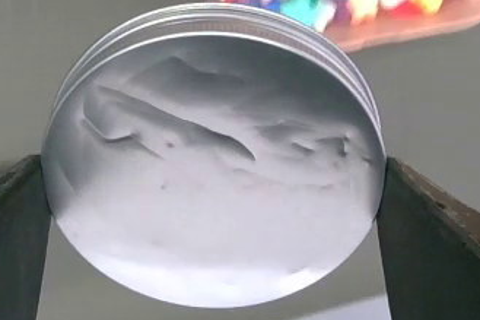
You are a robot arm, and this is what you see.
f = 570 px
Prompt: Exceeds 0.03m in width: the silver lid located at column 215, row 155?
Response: Yes.

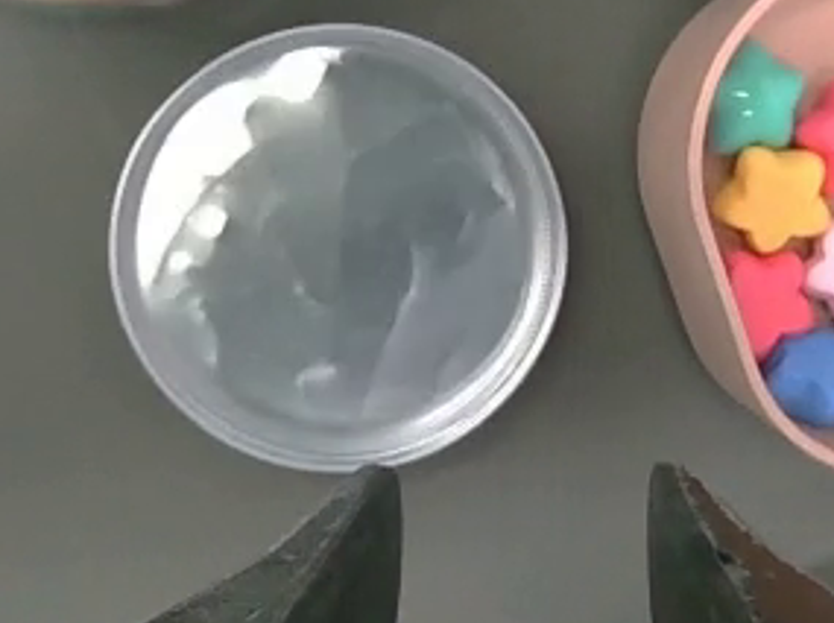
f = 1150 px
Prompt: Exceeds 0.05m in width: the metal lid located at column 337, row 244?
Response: Yes.

